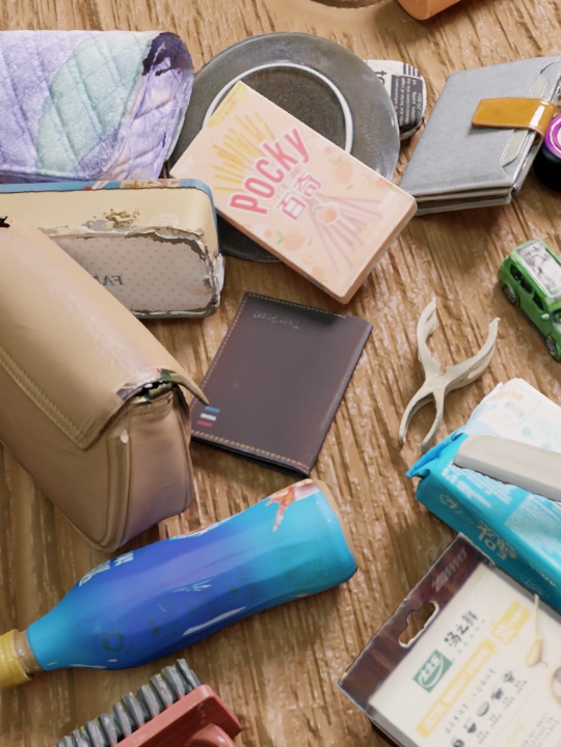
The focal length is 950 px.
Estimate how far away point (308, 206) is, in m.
0.652
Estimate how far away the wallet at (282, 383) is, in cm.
64.5
